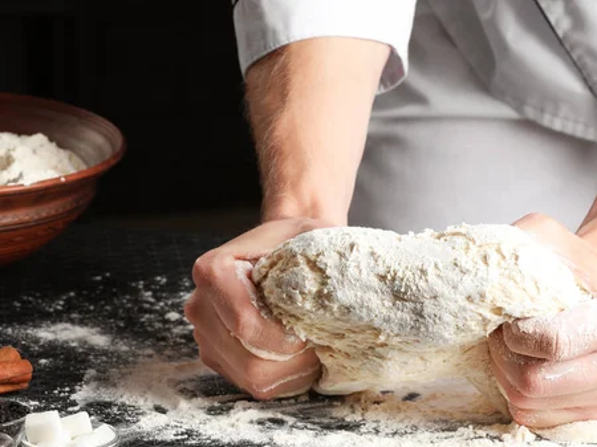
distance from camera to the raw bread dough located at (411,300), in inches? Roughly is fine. That's 41 in.
